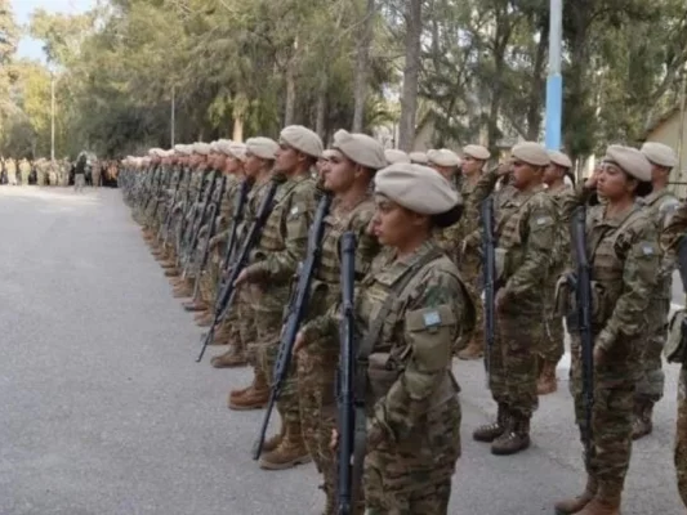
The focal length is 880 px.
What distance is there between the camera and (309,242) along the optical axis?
406cm

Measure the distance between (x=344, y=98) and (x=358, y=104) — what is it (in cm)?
933

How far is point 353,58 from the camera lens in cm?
2681

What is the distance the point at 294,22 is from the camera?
2778 cm

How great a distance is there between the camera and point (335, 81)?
1221 inches

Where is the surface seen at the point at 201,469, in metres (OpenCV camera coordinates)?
(-0.77, 1.15, 4.75)

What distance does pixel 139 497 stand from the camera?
4.34 m

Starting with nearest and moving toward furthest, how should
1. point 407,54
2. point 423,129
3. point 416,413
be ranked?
point 416,413
point 407,54
point 423,129

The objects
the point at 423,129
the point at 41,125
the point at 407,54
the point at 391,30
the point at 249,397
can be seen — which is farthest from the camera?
the point at 41,125

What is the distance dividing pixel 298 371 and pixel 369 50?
19969 millimetres

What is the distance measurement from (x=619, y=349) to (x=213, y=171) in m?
6.33

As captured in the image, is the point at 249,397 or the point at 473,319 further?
the point at 249,397

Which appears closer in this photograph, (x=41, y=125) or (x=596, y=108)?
(x=596, y=108)

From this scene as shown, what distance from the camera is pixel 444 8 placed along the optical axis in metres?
21.7

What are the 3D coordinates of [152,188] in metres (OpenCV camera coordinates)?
(-3.62, -1.31, 16.64)

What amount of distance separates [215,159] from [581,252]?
19.5 feet

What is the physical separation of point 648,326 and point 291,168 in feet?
6.96

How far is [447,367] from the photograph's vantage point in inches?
111

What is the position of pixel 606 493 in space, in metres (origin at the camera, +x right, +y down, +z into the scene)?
(1.21, 1.09, 4.02)

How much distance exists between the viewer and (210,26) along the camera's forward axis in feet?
108

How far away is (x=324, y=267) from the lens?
4.09m

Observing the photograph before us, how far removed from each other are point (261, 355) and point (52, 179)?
44.0m

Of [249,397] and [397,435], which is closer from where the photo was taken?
[397,435]
